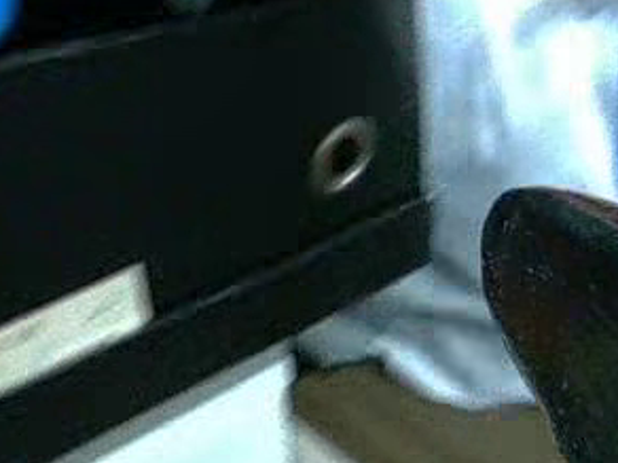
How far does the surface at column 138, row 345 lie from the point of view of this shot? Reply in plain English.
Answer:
The distance from the camera to the surface at column 138, row 345 is 10.9 inches.
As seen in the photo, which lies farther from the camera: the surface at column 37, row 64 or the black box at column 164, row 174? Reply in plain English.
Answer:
Of the surface at column 37, row 64 and the black box at column 164, row 174, the one farther from the camera is the black box at column 164, row 174.
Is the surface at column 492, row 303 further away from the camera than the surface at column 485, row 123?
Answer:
Nope
